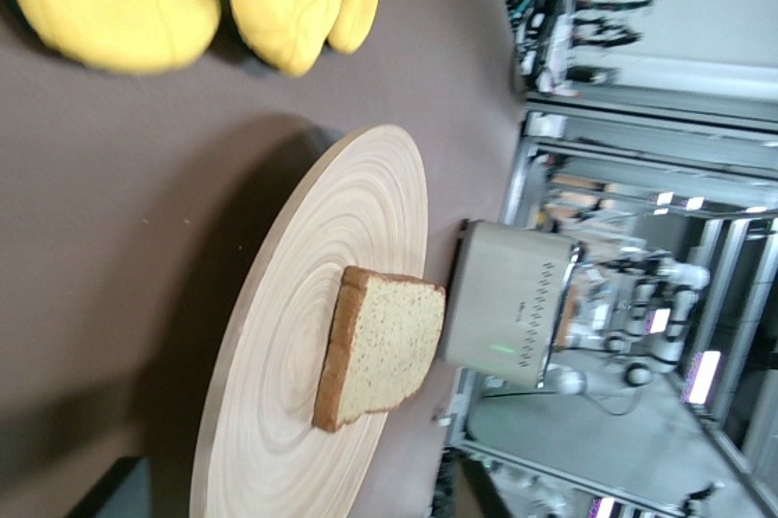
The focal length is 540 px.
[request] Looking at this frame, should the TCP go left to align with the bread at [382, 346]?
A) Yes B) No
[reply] B) No
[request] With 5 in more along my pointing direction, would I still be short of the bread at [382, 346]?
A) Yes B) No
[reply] A) Yes
